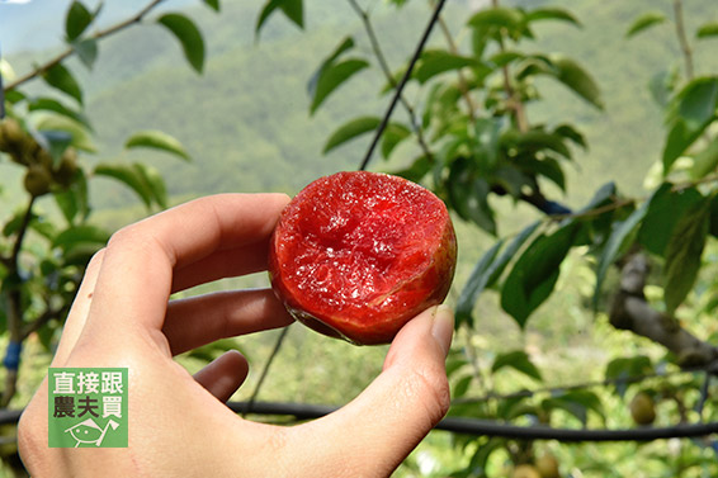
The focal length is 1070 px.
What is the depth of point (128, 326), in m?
0.24
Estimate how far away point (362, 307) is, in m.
0.29
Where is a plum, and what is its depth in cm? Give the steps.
Pixel: (362, 255)
Edges: (270, 275), (454, 233)
Size in pixels = √((454 − 270)² + (275 − 233)²) = 189 px
Physical size ≈ 5.3 cm
Distance = focal length × physical size / size in pixels = 1070 × 5.3 / 189 = 30.0 cm
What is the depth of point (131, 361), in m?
0.23
